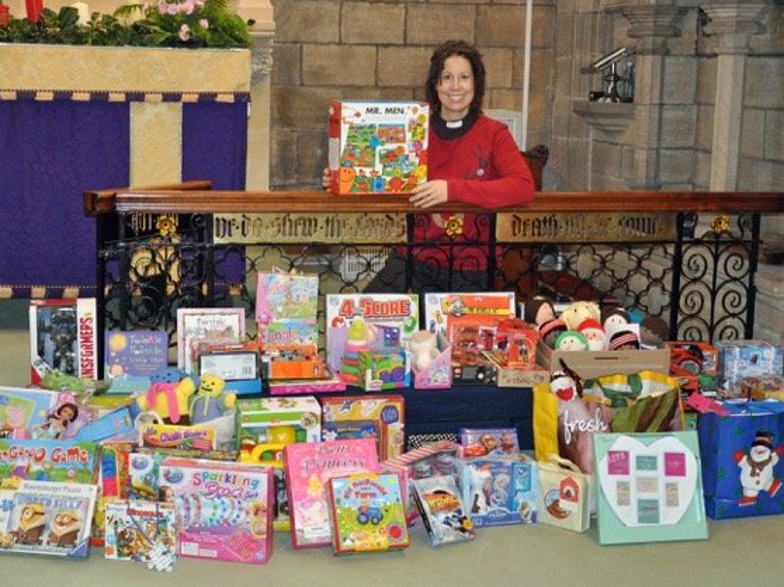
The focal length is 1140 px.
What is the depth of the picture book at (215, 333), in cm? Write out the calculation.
Opposite edges: (176, 337), (245, 337)
Actual size ≈ 26.6 cm
Size in pixels = 245 - 176 = 69 px
Depth = focal length * actual size / size in pixels = 1140 * 26.6 / 69 = 439.5 cm
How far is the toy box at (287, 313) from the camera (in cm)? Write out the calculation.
Opposite edges: (287, 272), (287, 346)
Actual size ≈ 28.8 cm
Size in pixels = 346 - 272 = 74 px
Depth = focal length * actual size / size in pixels = 1140 * 28.8 / 74 = 443.7 cm
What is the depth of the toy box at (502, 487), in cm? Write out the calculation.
Opposite edges: (458, 488), (537, 488)
Actual size ≈ 27.6 cm
Size in pixels = 537 - 458 = 79 px
Depth = focal length * actual size / size in pixels = 1140 * 27.6 / 79 = 398.3 cm
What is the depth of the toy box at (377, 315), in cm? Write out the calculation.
Opposite edges: (325, 326), (418, 326)
Actual size ≈ 36.0 cm
Size in pixels = 418 - 325 = 93 px
Depth = focal length * actual size / size in pixels = 1140 * 36.0 / 93 = 441.3 cm
